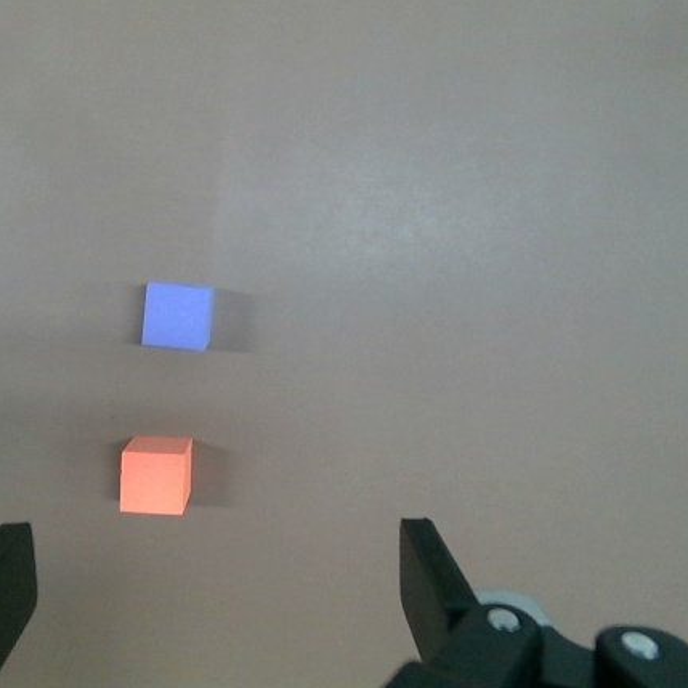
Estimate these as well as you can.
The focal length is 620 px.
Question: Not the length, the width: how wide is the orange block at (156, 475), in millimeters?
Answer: Around 69 mm, I'd say.

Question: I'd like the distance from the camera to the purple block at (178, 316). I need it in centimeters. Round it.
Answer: 59 cm.

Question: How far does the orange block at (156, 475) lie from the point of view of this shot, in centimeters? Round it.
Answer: Roughly 60 cm.

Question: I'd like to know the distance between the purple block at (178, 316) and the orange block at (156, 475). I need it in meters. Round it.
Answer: I'd say 0.16 m.

